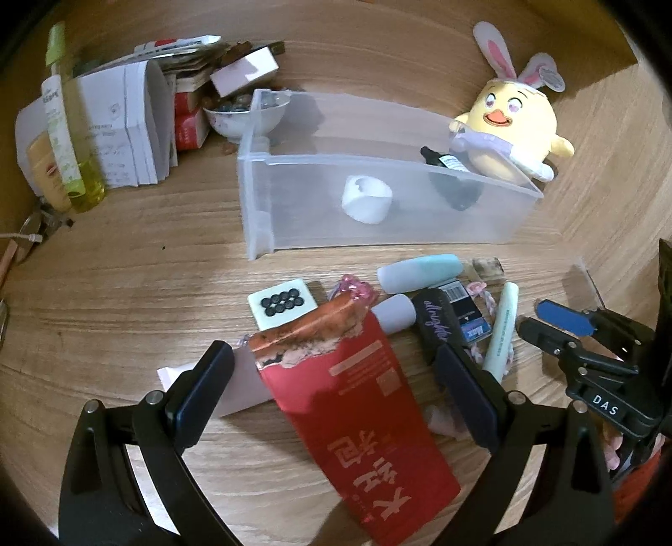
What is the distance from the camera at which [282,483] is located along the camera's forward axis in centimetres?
9.2

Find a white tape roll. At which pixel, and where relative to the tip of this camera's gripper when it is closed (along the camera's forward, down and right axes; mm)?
(366, 200), offset (27, -79, 20)

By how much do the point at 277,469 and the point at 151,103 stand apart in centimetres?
28.9

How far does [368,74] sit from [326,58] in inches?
2.66

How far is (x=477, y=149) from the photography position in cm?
27.5

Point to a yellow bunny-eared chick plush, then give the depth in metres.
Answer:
[510, 132], 0.258 metres

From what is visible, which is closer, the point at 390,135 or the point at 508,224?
the point at 508,224

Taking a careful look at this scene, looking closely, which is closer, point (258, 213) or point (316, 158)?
point (316, 158)

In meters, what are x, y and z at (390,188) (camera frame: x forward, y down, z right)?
(0.152, -0.051, 0.034)

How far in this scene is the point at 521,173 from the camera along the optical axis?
0.20m

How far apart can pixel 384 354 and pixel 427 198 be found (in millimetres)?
112

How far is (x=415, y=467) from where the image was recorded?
93 mm

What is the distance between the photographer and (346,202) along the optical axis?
155mm

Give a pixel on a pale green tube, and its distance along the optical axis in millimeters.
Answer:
(500, 325), 148 millimeters

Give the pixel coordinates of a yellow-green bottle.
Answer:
(69,125)

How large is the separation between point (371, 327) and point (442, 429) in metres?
0.08

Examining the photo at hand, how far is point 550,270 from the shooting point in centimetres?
23.0

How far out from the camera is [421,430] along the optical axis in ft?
0.34

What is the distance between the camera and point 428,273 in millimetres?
175

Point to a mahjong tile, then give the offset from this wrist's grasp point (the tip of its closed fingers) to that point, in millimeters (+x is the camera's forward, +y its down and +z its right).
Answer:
[282,303], offset (7, -18, -29)

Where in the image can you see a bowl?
(244, 117)

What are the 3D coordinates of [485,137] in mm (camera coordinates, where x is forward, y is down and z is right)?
(273, -182, 203)

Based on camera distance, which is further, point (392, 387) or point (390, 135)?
point (390, 135)
